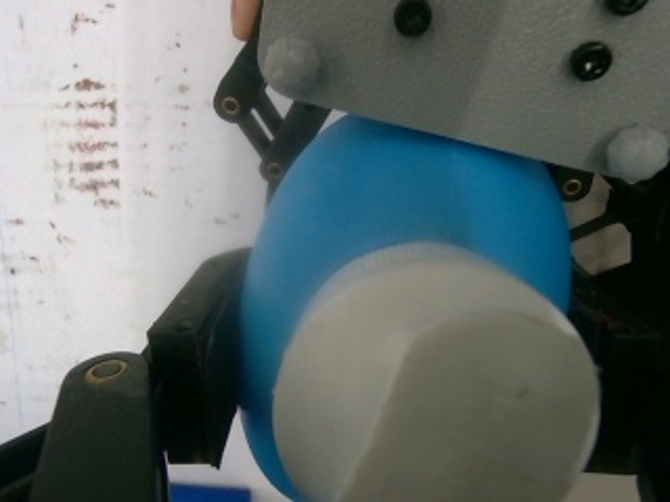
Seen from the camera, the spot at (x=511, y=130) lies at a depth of 2.7 inches.
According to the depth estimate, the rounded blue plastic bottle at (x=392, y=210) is 2.8 inches from the camera.
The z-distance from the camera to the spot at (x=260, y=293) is 3.1 inches.
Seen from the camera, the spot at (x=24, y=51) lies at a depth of 9.4 inches.
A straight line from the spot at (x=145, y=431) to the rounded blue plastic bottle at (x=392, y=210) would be 1.8 inches long.
